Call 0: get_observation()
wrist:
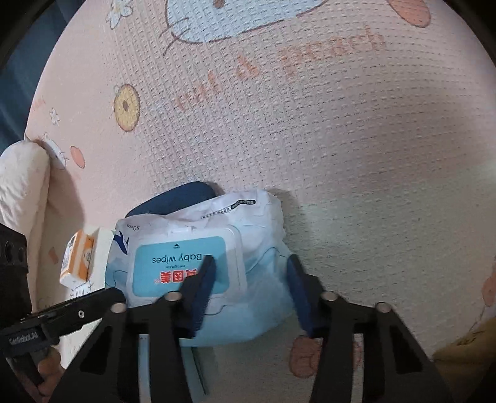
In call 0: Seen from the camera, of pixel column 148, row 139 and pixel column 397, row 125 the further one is pixel column 148, row 139.
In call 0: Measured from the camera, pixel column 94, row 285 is 25.9 centimeters away.
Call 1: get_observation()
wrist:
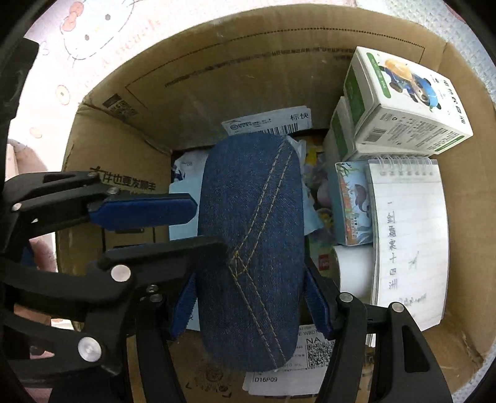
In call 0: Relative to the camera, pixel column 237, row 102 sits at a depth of 15.3 centimeters.
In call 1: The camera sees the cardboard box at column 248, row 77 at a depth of 11.7 centimeters.
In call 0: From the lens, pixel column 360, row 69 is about 11.0 centimeters away.
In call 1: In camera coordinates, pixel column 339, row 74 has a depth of 10.3 centimeters.
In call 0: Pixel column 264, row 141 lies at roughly 16.3 centimeters from the camera.
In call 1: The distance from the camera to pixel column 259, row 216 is 9.8 centimeters.
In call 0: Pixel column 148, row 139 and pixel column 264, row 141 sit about 13.9 centimeters from each other.
